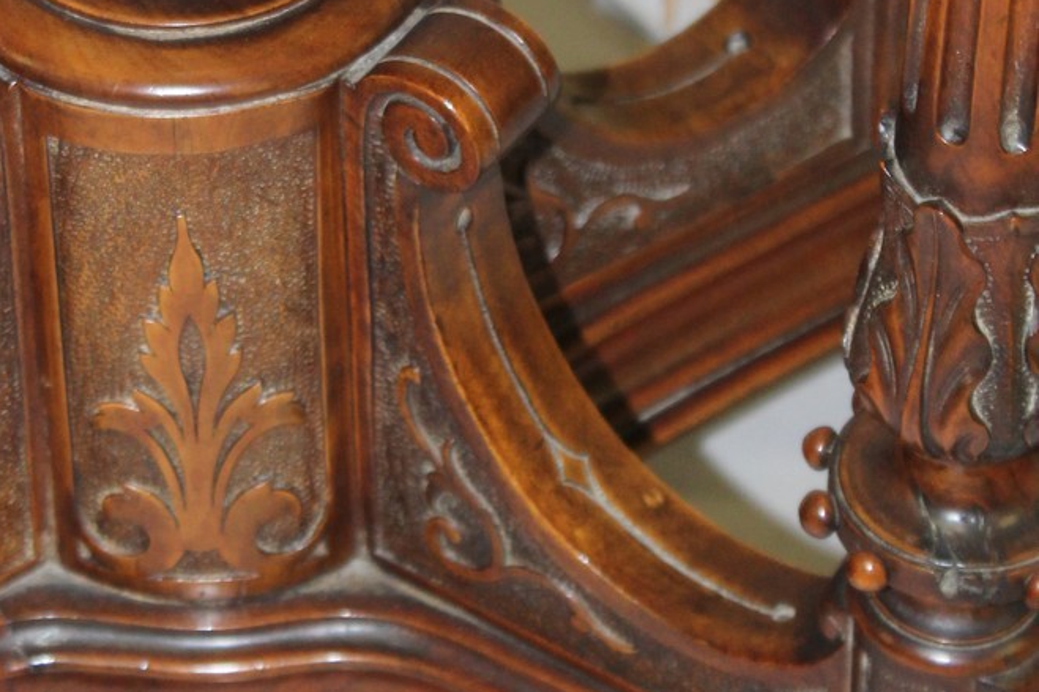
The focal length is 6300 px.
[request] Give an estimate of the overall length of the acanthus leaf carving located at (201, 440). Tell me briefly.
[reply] 0.10 metres or so.
